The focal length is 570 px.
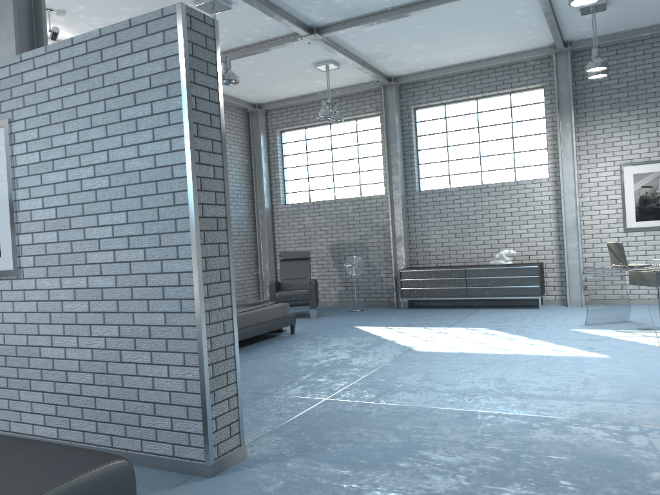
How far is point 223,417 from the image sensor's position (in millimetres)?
3131

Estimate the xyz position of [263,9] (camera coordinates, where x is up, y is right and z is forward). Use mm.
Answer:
(2693, -754, 6464)

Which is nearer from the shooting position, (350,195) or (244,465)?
(244,465)

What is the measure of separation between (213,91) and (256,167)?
816 centimetres

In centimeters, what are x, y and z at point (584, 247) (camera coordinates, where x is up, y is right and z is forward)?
(0, 393, 884)

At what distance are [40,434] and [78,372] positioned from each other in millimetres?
574

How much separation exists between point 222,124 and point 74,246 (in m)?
1.17

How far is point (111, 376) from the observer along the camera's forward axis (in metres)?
3.32

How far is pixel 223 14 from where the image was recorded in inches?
269

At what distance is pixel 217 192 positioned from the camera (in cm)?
318

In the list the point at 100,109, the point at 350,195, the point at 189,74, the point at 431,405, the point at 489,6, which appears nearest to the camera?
the point at 189,74

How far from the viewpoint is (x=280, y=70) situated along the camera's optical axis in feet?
30.0

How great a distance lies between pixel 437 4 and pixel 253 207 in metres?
5.81

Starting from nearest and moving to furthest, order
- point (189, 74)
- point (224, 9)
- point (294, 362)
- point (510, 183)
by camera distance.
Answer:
point (189, 74)
point (294, 362)
point (224, 9)
point (510, 183)

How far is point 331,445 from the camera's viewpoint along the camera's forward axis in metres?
3.38

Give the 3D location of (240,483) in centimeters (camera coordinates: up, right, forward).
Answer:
(-120, -46, 291)

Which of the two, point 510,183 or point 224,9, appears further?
point 510,183

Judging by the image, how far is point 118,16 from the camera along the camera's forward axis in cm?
670

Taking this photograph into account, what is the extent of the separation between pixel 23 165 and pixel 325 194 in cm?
771

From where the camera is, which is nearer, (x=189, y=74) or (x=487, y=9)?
(x=189, y=74)

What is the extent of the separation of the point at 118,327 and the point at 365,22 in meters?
5.31

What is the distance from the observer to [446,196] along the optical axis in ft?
32.1

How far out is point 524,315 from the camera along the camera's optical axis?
26.6 feet
